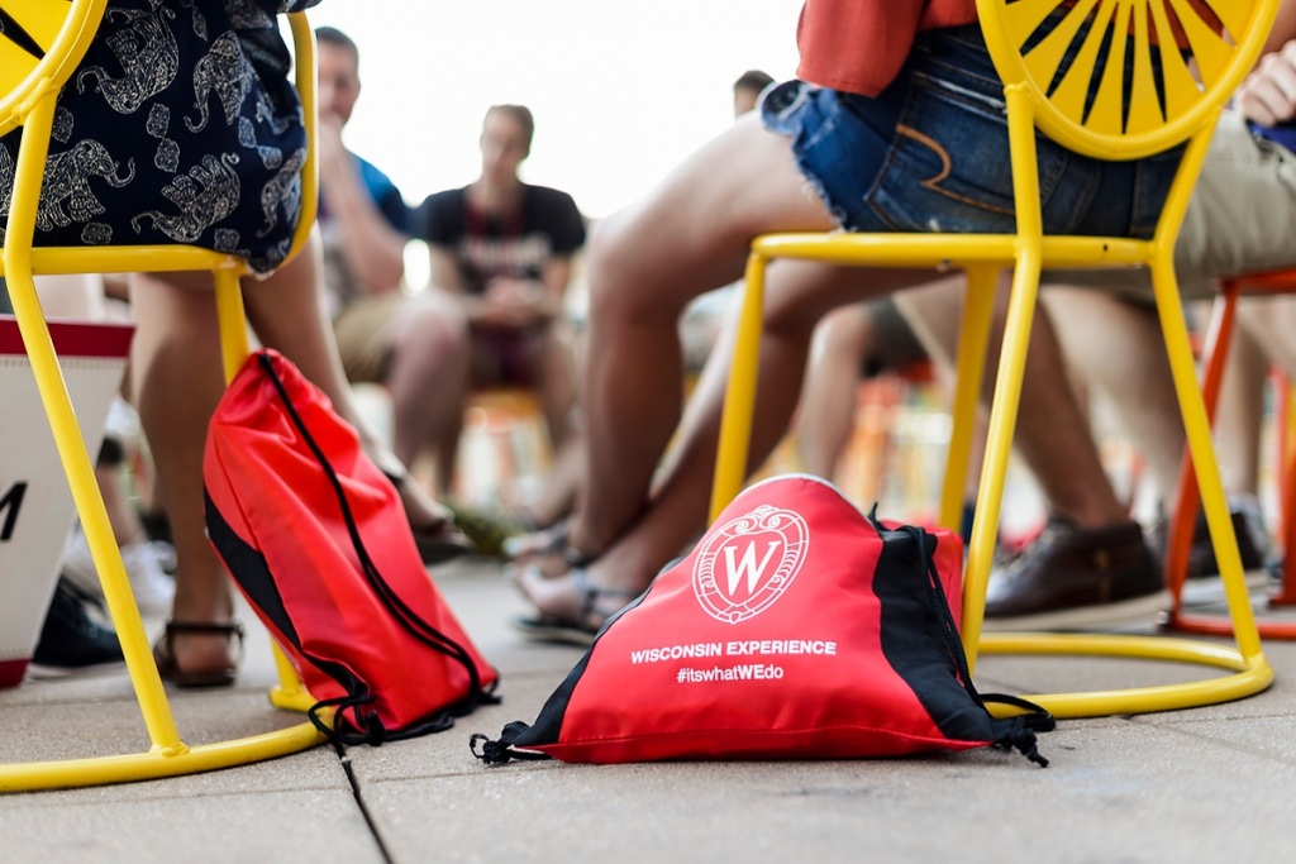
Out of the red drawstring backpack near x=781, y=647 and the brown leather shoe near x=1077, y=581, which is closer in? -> The red drawstring backpack.
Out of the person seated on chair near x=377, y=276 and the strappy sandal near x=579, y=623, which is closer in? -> The strappy sandal.
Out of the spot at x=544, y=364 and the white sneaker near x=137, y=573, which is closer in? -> The white sneaker near x=137, y=573.
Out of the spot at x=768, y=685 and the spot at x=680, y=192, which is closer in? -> The spot at x=768, y=685.
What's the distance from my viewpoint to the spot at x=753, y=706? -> 1.66 m.
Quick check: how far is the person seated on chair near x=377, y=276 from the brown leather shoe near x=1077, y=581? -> 2.08 m.
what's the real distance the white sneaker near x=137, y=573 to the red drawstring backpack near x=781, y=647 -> 1.59 m.
